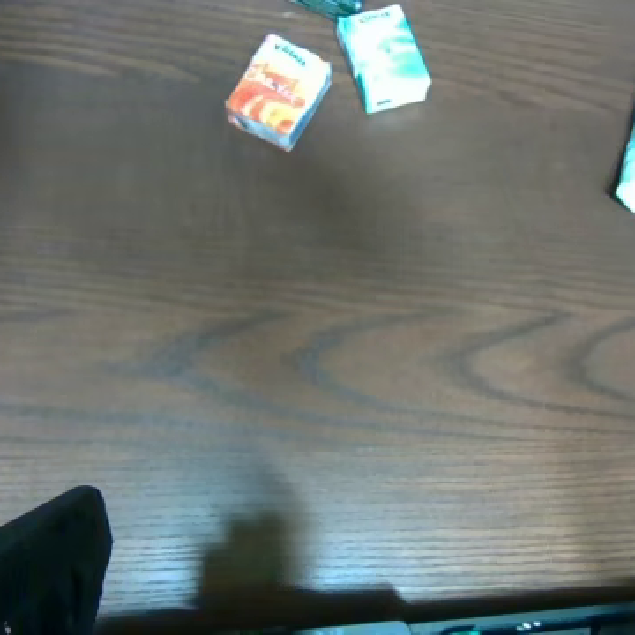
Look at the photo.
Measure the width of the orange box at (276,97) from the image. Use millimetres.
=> 55 mm
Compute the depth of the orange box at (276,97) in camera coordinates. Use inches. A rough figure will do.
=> 16 in
